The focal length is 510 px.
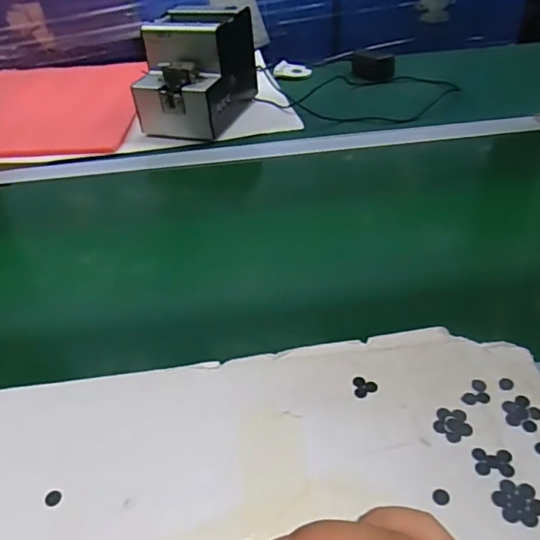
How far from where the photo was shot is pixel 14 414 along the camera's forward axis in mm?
388

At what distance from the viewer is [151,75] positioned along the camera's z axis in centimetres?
75.5

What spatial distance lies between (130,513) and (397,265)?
3.294 ft

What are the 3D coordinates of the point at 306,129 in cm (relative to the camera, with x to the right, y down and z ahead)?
(5.6, -21.5, 78.1)

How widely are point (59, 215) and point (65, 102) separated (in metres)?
0.340

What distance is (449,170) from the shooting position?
1143 mm

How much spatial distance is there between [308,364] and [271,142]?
44.0 centimetres

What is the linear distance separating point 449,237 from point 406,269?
12.6 cm

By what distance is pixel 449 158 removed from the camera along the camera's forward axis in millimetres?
1135

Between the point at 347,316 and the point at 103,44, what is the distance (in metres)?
0.832

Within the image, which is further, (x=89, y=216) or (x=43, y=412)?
(x=89, y=216)

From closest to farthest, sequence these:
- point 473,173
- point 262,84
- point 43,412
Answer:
point 43,412 → point 262,84 → point 473,173

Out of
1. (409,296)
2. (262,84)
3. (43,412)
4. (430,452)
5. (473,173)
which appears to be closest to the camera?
(430,452)

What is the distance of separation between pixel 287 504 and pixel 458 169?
3.206ft

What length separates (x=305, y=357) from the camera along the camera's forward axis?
0.417 meters

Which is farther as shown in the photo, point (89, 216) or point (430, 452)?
point (89, 216)

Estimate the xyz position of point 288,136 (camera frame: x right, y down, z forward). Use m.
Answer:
(0.028, -0.202, 0.771)

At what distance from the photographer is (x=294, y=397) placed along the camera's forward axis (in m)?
0.392

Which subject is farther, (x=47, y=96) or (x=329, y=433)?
(x=47, y=96)

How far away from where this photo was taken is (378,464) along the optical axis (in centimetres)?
34.8

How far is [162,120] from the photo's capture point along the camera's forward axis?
30.20 inches

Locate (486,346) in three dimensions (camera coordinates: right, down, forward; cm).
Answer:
(17.7, 6.3, 41.7)

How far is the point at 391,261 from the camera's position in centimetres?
124.3
